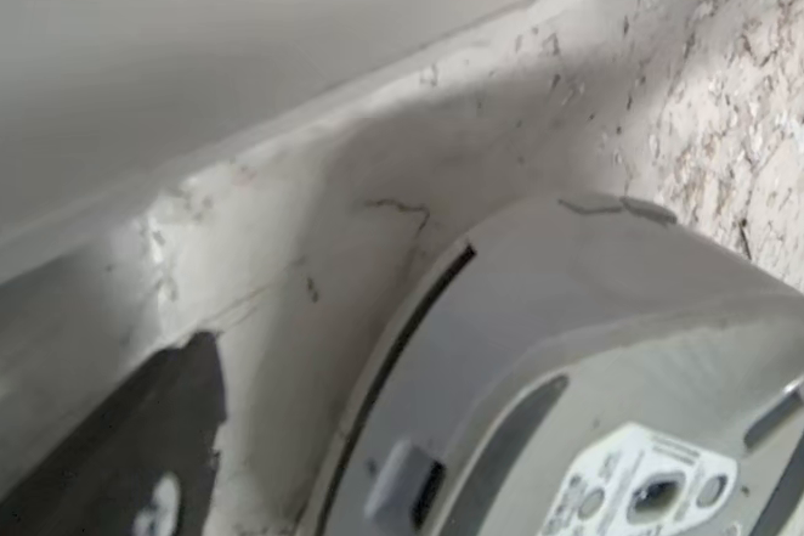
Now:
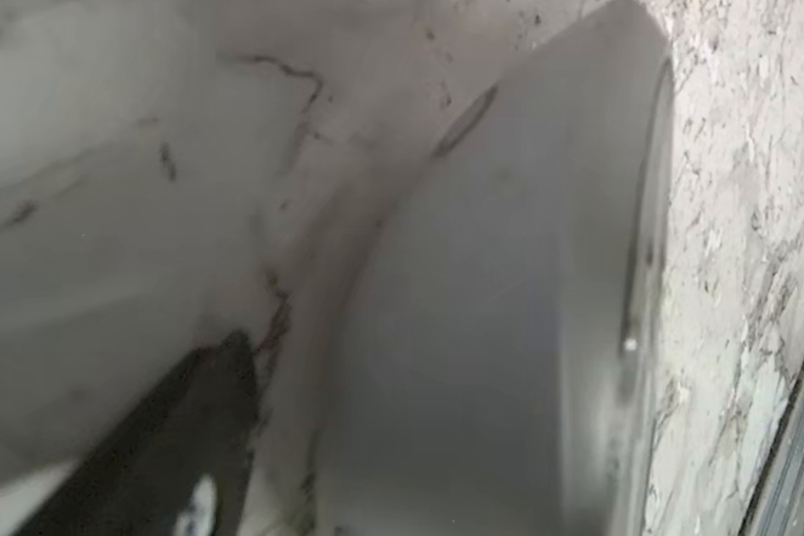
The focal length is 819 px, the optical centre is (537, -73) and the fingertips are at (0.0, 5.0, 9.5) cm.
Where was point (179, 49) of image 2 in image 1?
[322, 205]
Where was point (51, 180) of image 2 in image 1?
[233, 313]
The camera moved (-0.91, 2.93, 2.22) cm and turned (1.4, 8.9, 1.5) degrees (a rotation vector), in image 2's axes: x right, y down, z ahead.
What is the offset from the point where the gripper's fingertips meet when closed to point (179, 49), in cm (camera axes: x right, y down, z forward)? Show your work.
Match in image 1: (322, 205)
Lens distortion: small
Corrected for the turn = (322, 205) rotated by (-1.4, -8.9, -1.5) degrees = (185, 251)
Parallax in y = 251 − 49 = 202 px
Pixels from centre = 251 − (-73) = 324 px
Depth = (focal length × move down − pixels from centre × move ahead) / parallax = (819 × 2.93 − 324 × 2.22) / 202 = (2399.67 − 719.28) / 202 = 1680.39 / 202 = 8.3 cm
Right of the camera = (x − centre x) × depth / focal length = (179 − 537) × 8.3 / 819 = -3.6 cm
Down from the camera = (y − centre y) × depth / focal length = (49 − (-73)) × 8.3 / 819 = 1.2 cm
From the fingertips = (right, down, depth) − fingertips = (-3.6, 1.2, 8.3) − (0.0, 5.0, 9.5) = (-3.6, -3.8, -1.2) cm
Between the fingers? no
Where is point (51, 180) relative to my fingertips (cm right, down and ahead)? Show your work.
Match in image 1: (233, 313)
Lens distortion: small, but non-square pixels can throw off triangulation
Estimated depth ≈ 7.9 cm
Right of the camera = (x − centre x) × depth / focal length = (51 − 537) × 7.9 / 819 = -4.7 cm
Down from the camera = (y − centre y) × depth / focal length = (180 − (-73)) × 7.9 / 819 = 2.4 cm
From the fingertips = (right, down, depth) − fingertips = (-4.7, 2.4, 7.9) − (0.0, 5.0, 9.5) = (-4.7, -2.6, -1.6) cm
Between the fingers? no
